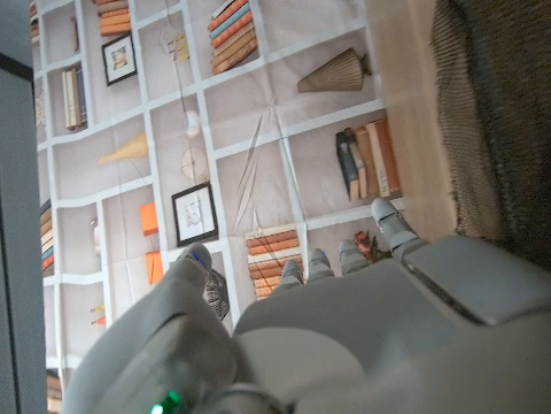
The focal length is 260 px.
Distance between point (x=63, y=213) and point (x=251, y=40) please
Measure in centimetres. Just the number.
47.7
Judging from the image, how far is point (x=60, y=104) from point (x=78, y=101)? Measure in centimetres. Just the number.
3.9
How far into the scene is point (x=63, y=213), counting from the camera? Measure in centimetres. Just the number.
47.5
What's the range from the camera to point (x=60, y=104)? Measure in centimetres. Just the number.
48.8
